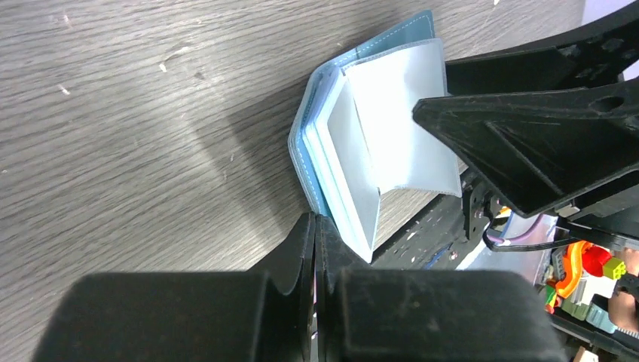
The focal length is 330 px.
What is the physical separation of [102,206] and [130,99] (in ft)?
0.144

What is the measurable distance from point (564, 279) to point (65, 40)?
3.065ft

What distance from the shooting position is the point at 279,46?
163 mm

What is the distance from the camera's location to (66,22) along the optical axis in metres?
0.109

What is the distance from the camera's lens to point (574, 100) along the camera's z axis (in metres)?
0.131

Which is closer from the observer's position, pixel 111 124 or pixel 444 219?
pixel 111 124

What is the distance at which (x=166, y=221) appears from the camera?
0.147 metres

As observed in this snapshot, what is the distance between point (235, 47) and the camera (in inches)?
5.85

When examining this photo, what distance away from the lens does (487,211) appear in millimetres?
379

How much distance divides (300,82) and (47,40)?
0.106m

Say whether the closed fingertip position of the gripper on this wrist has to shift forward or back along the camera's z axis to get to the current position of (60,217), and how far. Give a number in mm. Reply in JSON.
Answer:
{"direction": "back", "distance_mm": 29}

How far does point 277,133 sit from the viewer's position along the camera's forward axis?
0.574 feet

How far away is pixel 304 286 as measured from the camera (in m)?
0.076

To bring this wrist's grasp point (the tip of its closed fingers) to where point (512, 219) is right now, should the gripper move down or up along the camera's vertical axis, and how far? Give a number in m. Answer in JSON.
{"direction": "down", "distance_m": 0.036}

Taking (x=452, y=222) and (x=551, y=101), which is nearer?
(x=551, y=101)

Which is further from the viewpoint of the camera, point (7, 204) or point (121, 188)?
point (121, 188)

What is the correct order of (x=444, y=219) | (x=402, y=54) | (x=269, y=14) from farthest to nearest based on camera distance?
(x=444, y=219)
(x=402, y=54)
(x=269, y=14)

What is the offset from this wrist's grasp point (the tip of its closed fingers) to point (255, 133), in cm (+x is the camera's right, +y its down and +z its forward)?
(-2.9, -4.3, 1.7)

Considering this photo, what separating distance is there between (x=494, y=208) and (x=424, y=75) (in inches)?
10.93

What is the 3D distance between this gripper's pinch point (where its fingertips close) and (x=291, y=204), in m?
0.047

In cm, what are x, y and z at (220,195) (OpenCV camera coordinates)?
(-4.9, 0.7, 16.2)

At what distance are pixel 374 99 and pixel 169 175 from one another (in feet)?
0.380

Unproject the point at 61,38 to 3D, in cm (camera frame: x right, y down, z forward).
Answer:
(-8.7, -4.8, 10.9)

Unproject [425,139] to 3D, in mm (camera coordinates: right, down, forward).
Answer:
(64, -25, 195)

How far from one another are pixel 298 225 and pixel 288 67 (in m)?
0.087

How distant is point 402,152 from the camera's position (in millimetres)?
204

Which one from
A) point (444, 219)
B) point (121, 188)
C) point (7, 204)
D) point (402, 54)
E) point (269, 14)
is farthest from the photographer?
point (444, 219)
